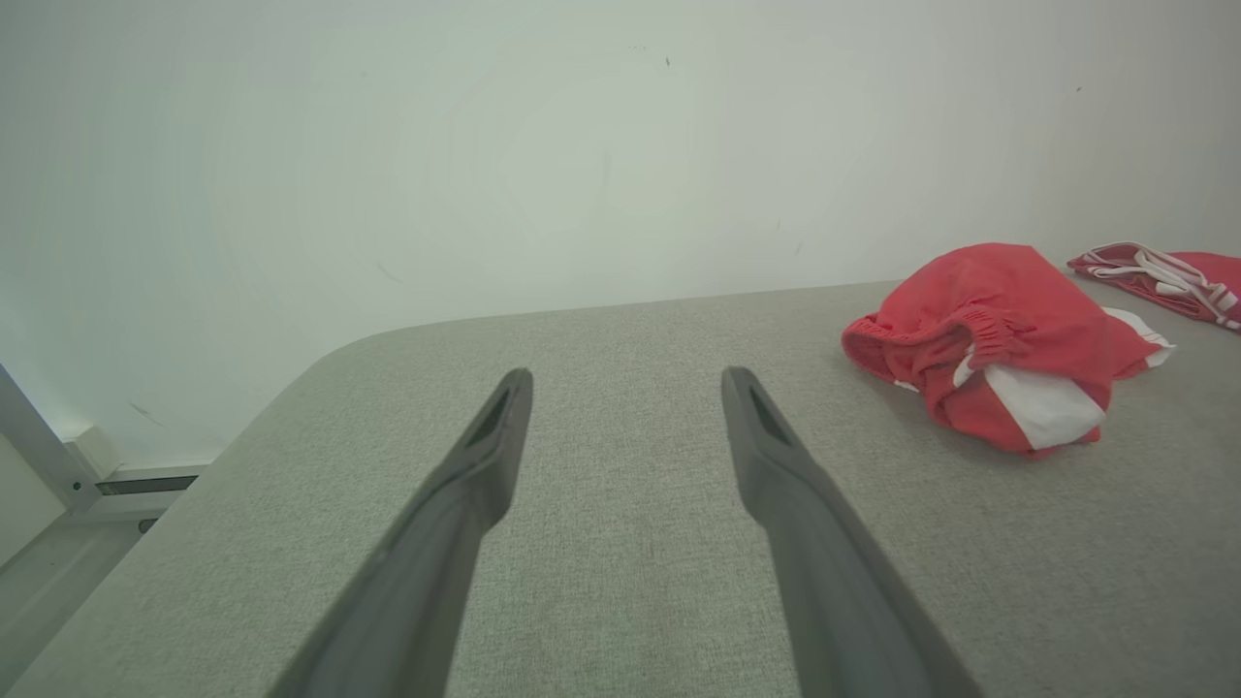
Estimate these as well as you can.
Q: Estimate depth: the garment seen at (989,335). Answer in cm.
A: That's 23.9 centimetres.
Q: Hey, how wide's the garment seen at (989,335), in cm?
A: 14.0 centimetres, roughly.
